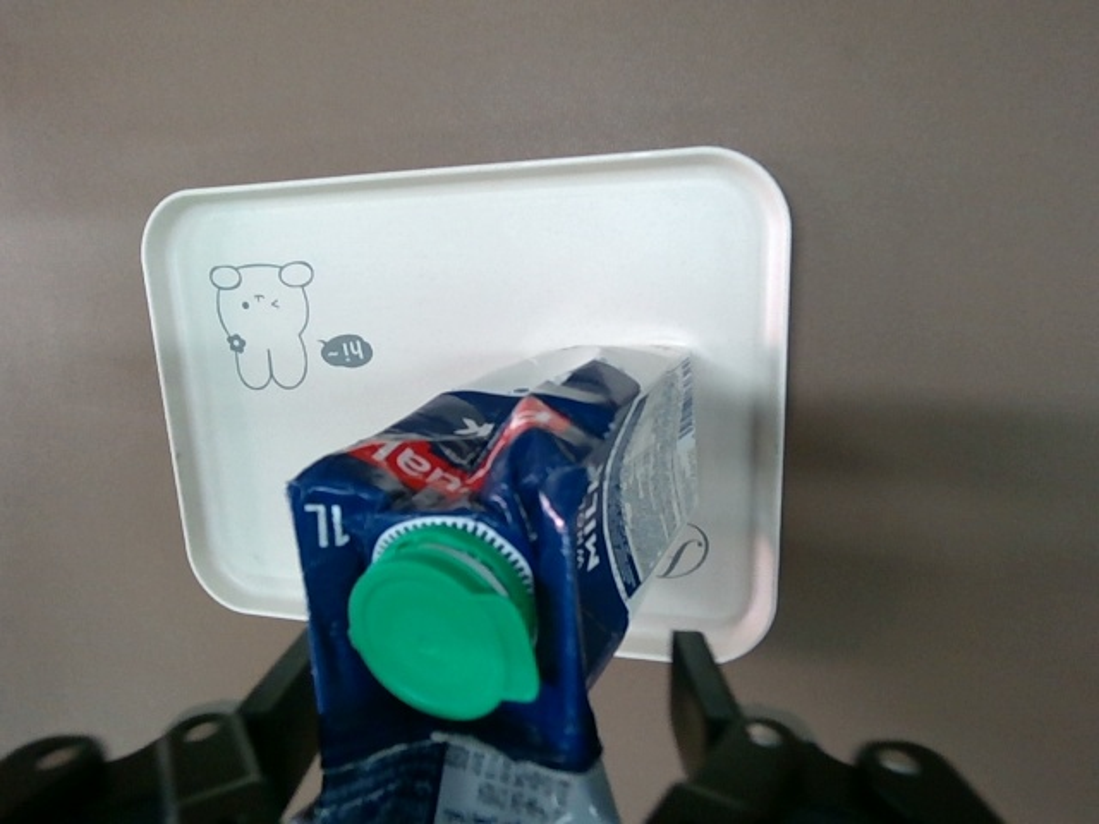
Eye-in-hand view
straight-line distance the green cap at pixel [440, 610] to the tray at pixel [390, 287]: 9 inches.
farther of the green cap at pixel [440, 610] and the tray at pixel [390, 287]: The tray.
